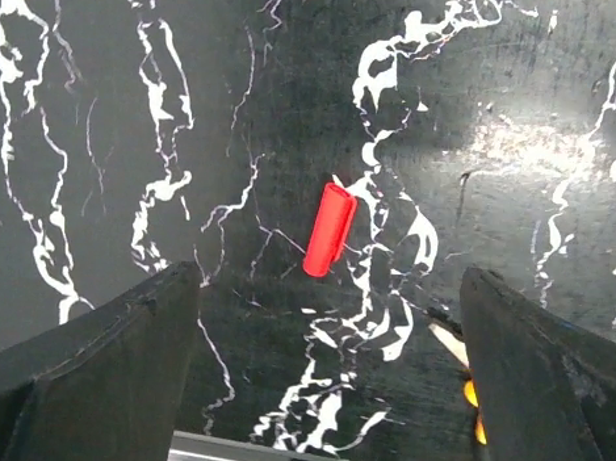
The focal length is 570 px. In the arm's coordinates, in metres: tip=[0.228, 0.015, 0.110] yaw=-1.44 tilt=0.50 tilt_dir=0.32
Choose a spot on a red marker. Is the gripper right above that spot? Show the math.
Red marker: at (339, 202)
Going straight down, the gripper lands at: (352, 166)
Offset right in the image ≈ -0.005 m
Offset up in the image ≈ -0.013 m
Image right, in the arm's axes = (cos(yaw), sin(yaw)) = (cos(-1.44), sin(-1.44)) = (0.130, -0.991)
Image up, in the arm's axes = (-sin(yaw), cos(yaw)) = (0.991, 0.130)
Move = offset right × image right + offset up × image up = -0.005 × (0.130, -0.991) + (-0.013) × (0.991, 0.130) = (-0.014, 0.003) m
Goal = tip + move = (0.228, 0.015) + (-0.014, 0.003) = (0.214, 0.018) m
Length of the move = √((-0.014)² + 0.003²) = 0.014 m
Lined up (within 0.02 m)? 0.014 < 0.02, so yes
